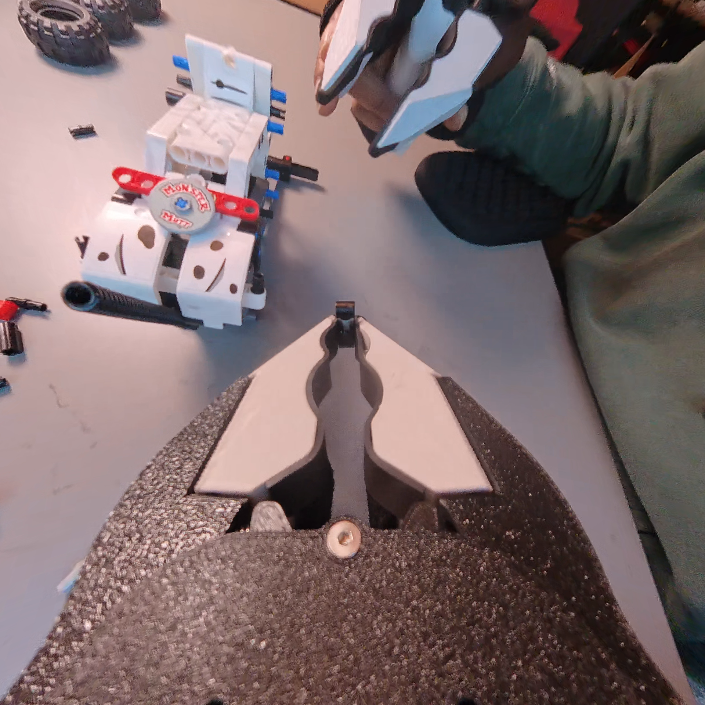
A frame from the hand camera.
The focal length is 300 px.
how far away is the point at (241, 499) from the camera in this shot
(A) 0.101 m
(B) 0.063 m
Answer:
B
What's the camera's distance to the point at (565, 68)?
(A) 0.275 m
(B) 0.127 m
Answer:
A
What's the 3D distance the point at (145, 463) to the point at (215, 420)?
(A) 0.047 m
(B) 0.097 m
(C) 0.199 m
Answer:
B
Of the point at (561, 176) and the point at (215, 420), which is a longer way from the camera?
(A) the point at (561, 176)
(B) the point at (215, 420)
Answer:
A
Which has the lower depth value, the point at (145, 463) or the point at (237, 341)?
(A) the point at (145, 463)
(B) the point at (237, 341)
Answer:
A
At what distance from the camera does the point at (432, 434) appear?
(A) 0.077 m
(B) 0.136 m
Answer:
A
